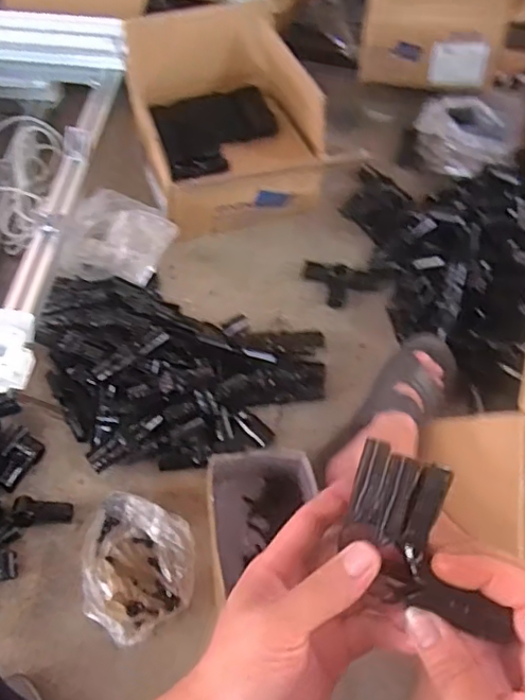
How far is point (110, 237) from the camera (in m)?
1.05
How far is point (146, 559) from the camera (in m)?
0.78
